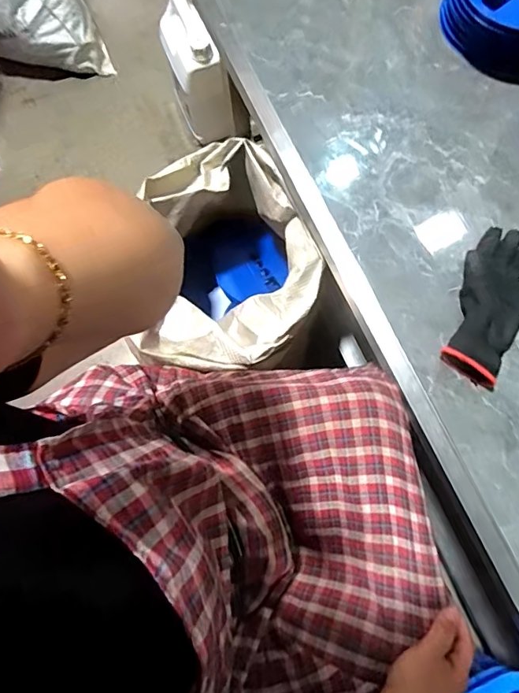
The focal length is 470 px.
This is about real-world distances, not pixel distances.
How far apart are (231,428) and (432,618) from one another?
28.6cm

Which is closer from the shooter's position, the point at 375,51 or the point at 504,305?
the point at 504,305

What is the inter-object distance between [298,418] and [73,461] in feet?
0.963

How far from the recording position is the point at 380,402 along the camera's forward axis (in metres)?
0.530

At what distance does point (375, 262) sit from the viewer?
1.926ft

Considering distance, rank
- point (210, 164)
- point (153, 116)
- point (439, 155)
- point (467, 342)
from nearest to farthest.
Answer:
point (467, 342) < point (439, 155) < point (210, 164) < point (153, 116)

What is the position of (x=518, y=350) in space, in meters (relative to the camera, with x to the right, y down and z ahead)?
(0.318, 0.004, 0.557)

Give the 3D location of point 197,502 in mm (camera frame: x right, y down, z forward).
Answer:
(-53, 134, 415)

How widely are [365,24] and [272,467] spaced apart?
65.3 cm

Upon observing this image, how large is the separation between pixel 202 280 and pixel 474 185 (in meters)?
0.503

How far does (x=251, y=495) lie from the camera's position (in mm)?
516

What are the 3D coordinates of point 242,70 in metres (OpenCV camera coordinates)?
(-0.023, -0.395, 0.661)

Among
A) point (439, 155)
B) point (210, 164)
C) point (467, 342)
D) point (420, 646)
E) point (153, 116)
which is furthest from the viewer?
point (153, 116)

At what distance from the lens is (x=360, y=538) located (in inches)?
20.01

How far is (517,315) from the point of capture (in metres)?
0.540

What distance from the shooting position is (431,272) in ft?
1.918

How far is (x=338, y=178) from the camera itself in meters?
0.615

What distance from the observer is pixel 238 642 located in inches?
19.69

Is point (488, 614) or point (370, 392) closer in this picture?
point (370, 392)

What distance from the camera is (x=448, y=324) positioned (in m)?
0.565

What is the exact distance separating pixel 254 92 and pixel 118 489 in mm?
590

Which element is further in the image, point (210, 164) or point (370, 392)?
point (210, 164)

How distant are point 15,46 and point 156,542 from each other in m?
1.314
